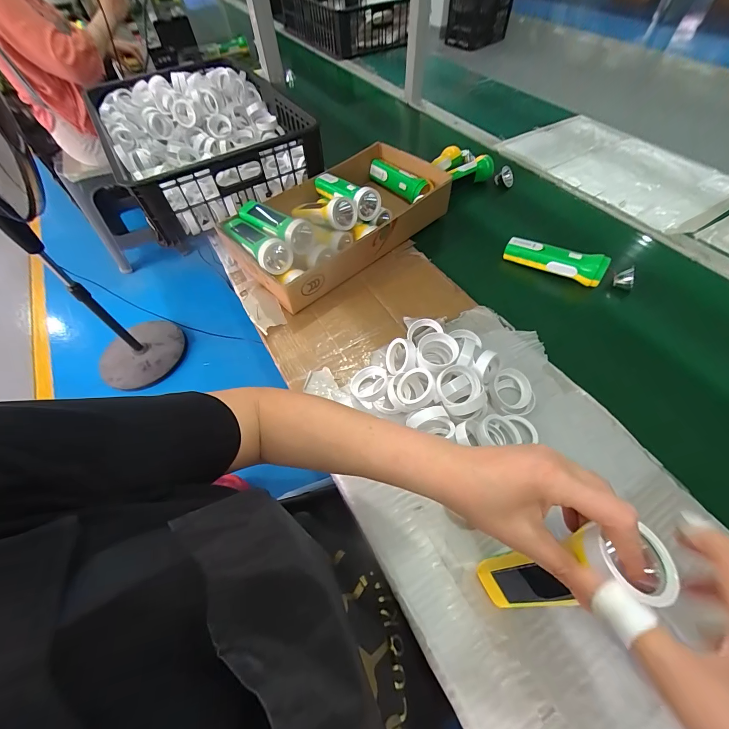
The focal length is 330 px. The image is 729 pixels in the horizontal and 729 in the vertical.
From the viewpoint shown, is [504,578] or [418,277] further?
[418,277]

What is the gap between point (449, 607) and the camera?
1.076 ft

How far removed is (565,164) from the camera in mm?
784

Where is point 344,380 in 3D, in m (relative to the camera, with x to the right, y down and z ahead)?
(-0.030, 0.024, 0.479)

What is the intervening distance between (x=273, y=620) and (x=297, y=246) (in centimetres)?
50.7

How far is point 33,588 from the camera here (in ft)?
0.424

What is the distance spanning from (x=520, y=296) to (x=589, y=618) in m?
0.511

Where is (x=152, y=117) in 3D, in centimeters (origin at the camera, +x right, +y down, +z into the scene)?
(-49.1, -57.3, 76.1)

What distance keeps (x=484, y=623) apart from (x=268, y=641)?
0.252 metres

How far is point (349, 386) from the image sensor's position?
0.471m

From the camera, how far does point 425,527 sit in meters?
0.368

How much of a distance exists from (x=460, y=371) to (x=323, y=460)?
21.5 centimetres

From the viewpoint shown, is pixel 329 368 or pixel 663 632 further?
pixel 329 368

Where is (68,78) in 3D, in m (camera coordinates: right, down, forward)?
(-1.000, -0.968, 1.110)

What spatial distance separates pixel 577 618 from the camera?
0.319 m

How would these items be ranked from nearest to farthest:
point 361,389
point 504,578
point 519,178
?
point 504,578 → point 361,389 → point 519,178

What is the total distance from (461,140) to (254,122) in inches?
24.28

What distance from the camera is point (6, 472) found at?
0.478ft

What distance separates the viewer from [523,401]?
1.415 feet

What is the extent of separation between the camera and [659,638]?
0.160m

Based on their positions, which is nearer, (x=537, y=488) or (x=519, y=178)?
(x=537, y=488)

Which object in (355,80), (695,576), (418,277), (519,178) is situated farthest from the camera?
(355,80)

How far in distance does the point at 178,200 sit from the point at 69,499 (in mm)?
678
